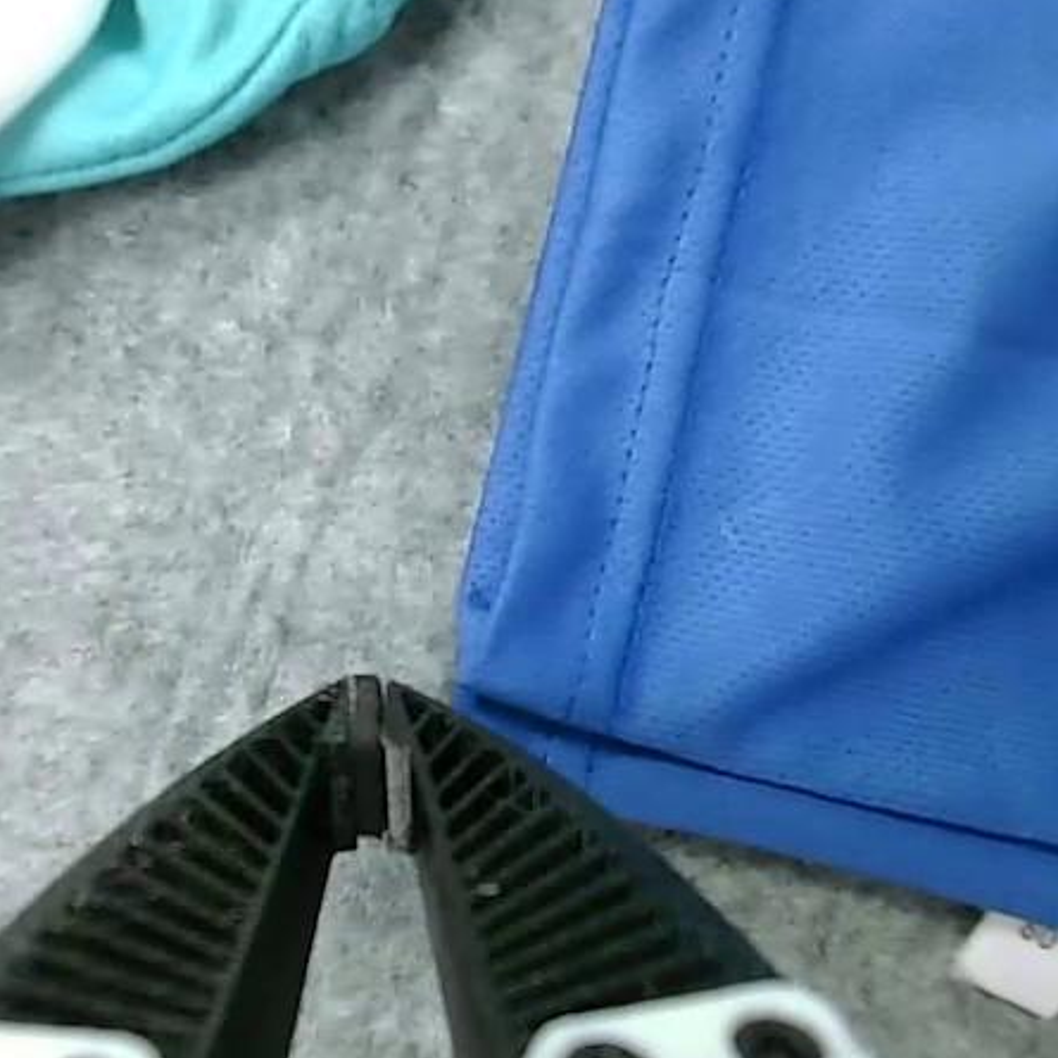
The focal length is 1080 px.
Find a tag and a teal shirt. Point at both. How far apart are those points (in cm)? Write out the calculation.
Tag: at (1028, 954), depth ≈ 13.4 cm
Teal shirt: at (217, 72), depth ≈ 13.0 cm
Difference in the image plane ≈ 14.6 cm
Depth difference = 13.4 − 13.0 = 0.4 cm
Distance = √(difference in the image plane² + depth difference²) = √(14.6² + 0.4²) = 14.6 cm
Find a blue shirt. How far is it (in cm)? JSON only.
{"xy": [880, 402], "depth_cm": 12.9}
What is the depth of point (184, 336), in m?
0.146
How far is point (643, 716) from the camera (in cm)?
12.9
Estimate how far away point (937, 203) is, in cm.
13.0
